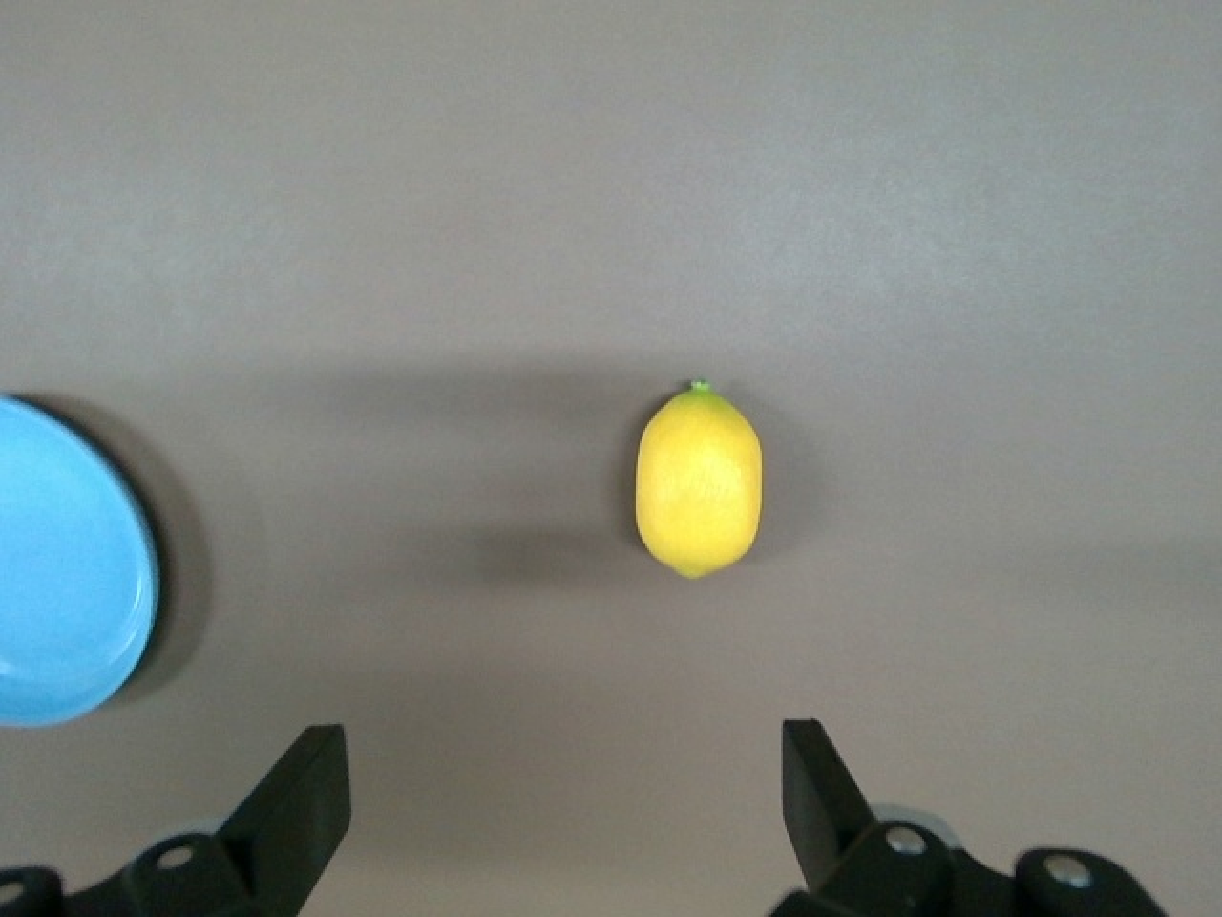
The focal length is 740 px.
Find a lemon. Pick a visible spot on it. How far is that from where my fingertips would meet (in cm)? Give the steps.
Where the fingertips would meet: at (567, 730), depth ≈ 16.4 cm
Lemon: at (701, 457), depth ≈ 32.4 cm
Ahead = object depth − fingertip depth = 32.4 − 16.4 = 16.0 cm
Right of the fingertips ≈ 4.8 cm
Down from the fingertips ≈ -6.2 cm
Total distance = √(ahead² + right² + down²) = √(16.0² + 4.8² + (-6.2)²) = 17.8 cm
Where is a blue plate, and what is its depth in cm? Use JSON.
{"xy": [79, 554], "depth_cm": 42.8}
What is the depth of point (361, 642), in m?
0.428
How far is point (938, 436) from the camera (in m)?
0.363
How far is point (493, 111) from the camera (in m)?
0.358
